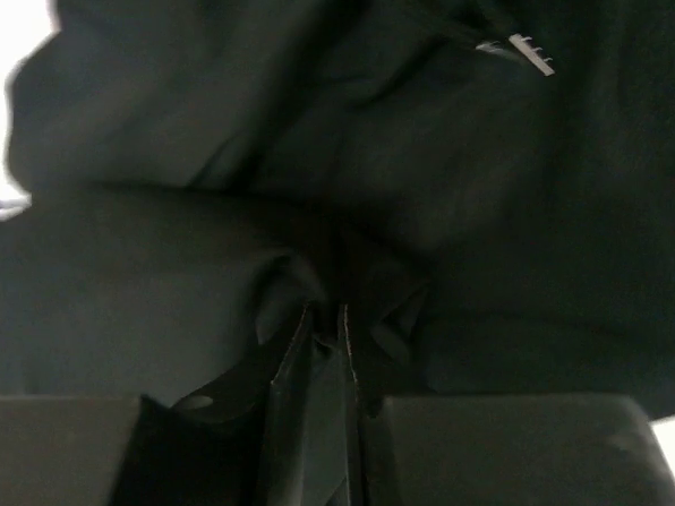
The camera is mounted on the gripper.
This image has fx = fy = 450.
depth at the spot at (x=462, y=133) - 155 millimetres
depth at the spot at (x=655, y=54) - 112 millimetres
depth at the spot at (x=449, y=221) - 169 millimetres
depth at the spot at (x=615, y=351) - 148 millimetres
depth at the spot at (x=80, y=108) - 221 millimetres
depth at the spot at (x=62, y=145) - 228 millimetres
